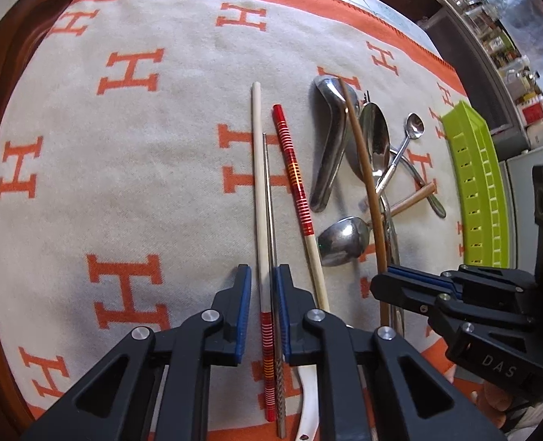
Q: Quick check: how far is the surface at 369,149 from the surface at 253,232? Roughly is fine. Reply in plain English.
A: The segment joining the surface at 369,149 and the surface at 253,232 has a length of 0.10 m.
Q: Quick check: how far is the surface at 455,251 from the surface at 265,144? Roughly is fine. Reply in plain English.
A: The segment joining the surface at 455,251 and the surface at 265,144 has a length of 0.25 m.
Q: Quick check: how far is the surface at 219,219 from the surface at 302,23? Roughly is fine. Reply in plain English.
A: The segment joining the surface at 219,219 and the surface at 302,23 has a length of 0.21 m.
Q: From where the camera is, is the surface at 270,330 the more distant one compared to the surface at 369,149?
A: no
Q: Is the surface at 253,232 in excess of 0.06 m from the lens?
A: yes
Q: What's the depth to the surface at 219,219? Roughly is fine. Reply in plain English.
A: Relative to the camera, the surface at 219,219 sits at a depth of 0.13 m.
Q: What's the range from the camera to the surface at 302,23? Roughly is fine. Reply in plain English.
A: The distance from the camera to the surface at 302,23 is 0.17 m.
